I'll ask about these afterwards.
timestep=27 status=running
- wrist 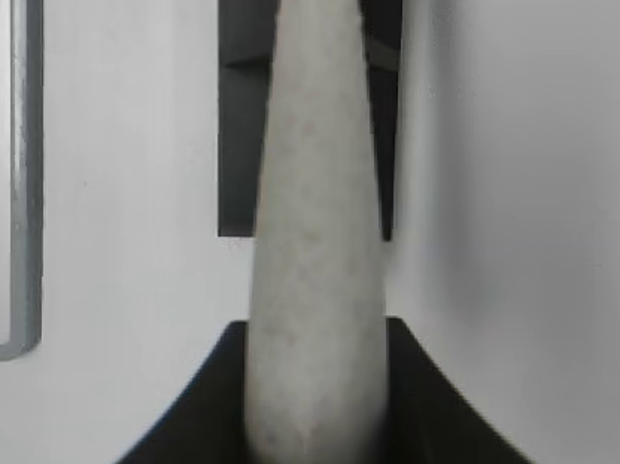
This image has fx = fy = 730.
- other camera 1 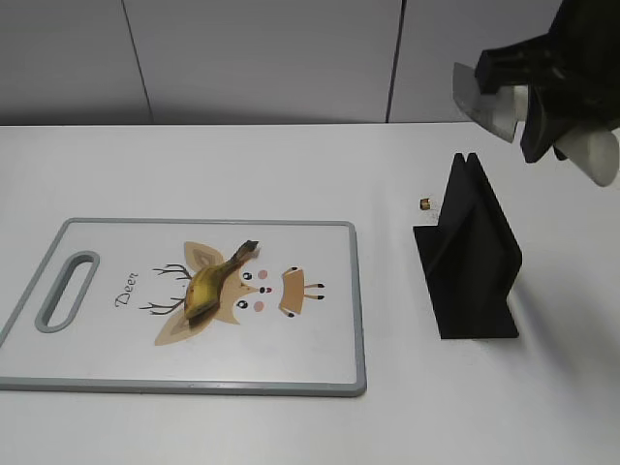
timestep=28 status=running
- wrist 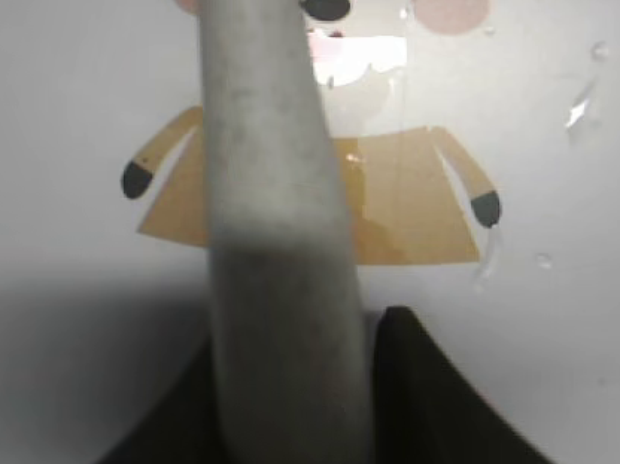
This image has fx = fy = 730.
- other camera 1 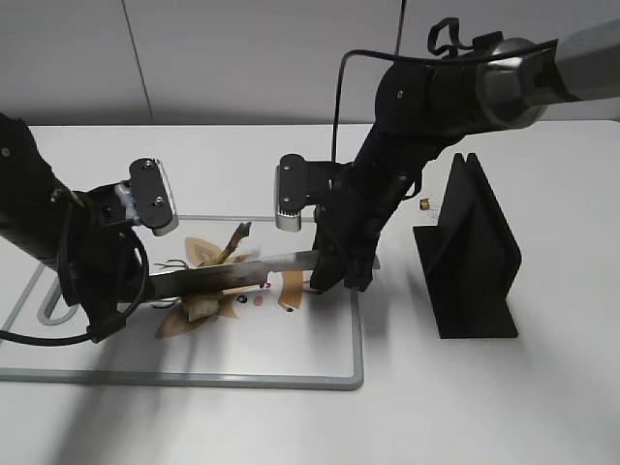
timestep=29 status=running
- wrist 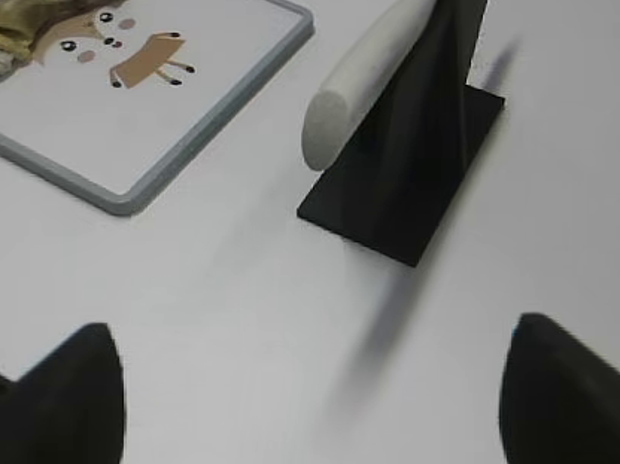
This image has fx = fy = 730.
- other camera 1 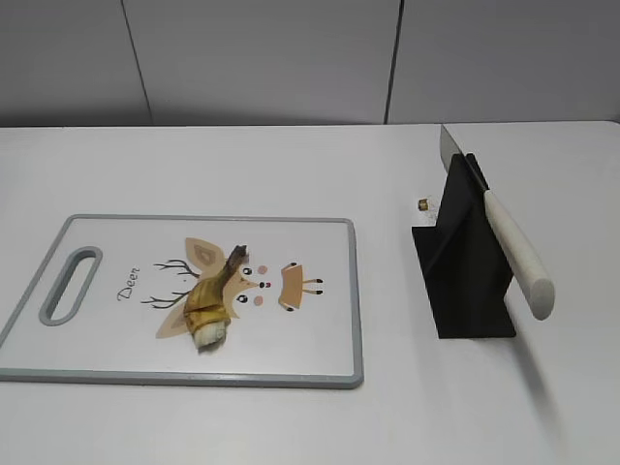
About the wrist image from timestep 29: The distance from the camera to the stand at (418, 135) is 41.4 cm.
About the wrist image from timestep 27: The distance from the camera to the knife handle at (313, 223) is 9.2 cm.
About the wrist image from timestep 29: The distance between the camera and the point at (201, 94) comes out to 49.2 cm.
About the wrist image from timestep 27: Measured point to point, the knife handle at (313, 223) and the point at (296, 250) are 0.4 cm apart.
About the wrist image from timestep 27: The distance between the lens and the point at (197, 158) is 33.2 cm.
